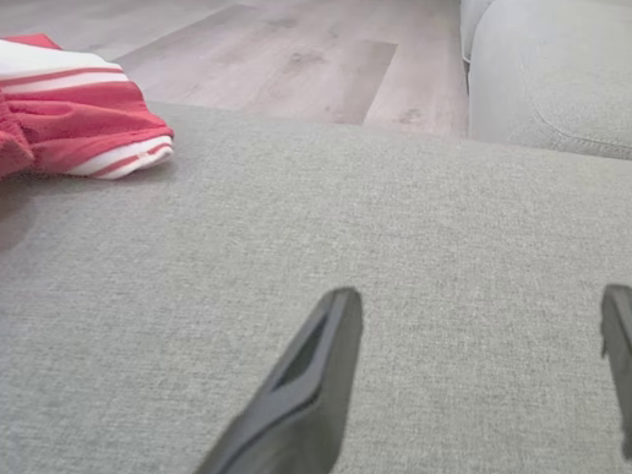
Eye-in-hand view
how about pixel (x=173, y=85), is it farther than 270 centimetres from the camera No.
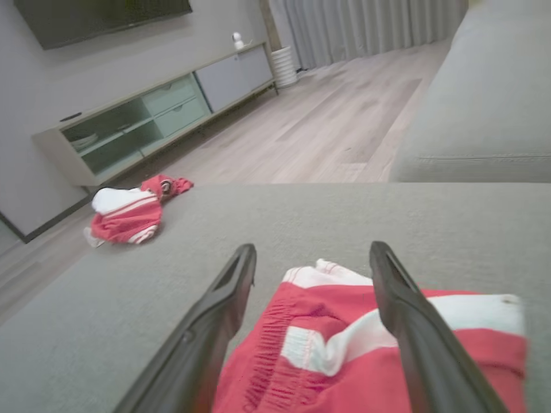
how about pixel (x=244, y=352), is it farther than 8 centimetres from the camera Yes.
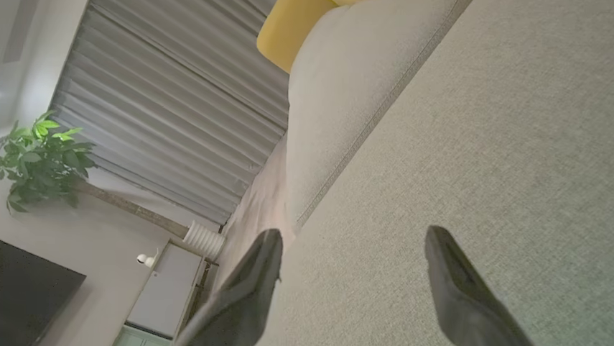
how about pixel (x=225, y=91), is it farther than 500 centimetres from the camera No.
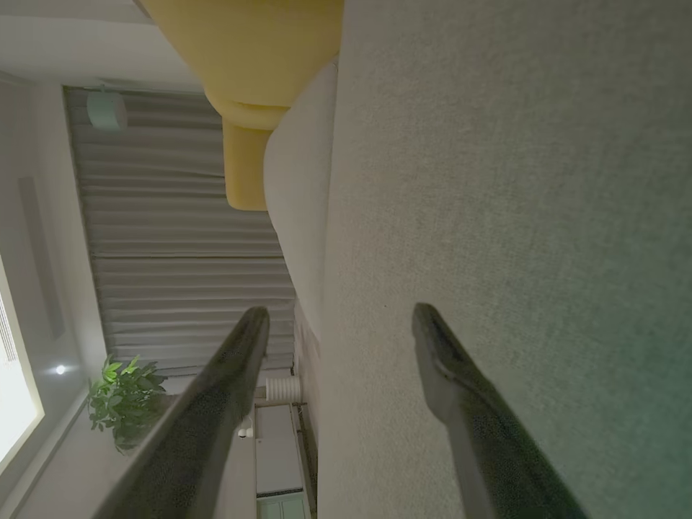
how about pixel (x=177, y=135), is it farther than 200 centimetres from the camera Yes.
